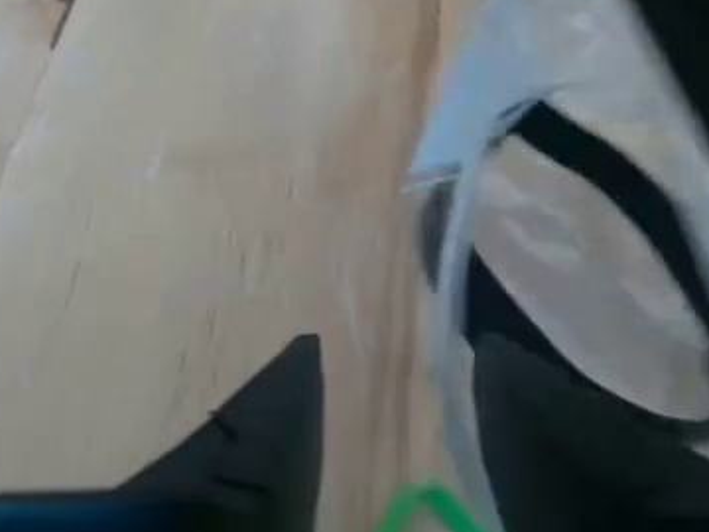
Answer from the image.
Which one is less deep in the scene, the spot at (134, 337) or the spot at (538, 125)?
The spot at (134, 337) is closer.

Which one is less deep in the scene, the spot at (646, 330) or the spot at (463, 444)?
The spot at (463, 444) is closer.

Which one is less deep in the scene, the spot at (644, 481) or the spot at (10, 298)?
The spot at (644, 481) is closer.

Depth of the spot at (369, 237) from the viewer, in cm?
20.2 centimeters from the camera.

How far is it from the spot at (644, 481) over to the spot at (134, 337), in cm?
Roughly 13.8 centimeters.

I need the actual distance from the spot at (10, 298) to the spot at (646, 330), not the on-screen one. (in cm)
I get 18.8 centimeters.

